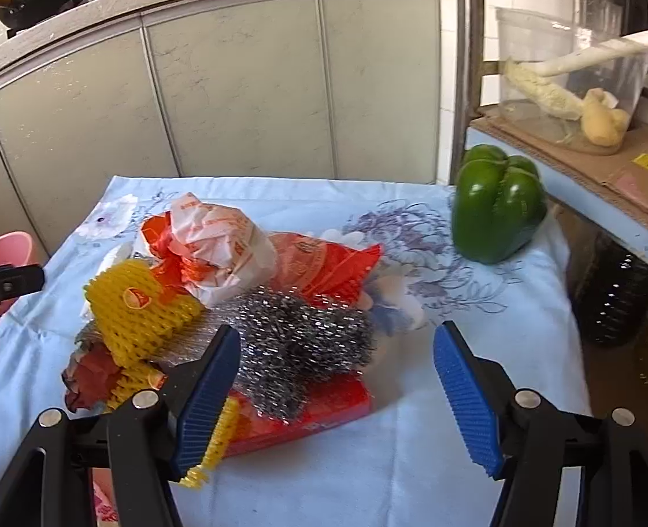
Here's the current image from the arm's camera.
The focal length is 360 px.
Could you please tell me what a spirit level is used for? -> A spirit level is used to check whether a surface is perfectly horizontal or vertical.
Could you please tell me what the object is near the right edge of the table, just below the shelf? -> A green bell pepper
The green pepper near column 497, row 210 is how far from the camera? Give it in m. Roughly is fine. Just the number. -> 0.23
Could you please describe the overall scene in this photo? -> Two black gripper fingers with blue ridged pads reach over a table covered with a light blue floral cloth. A pile of mixed items, including crumpled plastic, yellow netting and shiny metallic scouring material, sits on the cloth, with a vegetable off to one side. Behind the table is a pale panelled surface, and a shelf holding a clear container stands at the right.
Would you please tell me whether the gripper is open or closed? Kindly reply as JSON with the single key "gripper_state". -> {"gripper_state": "open"}
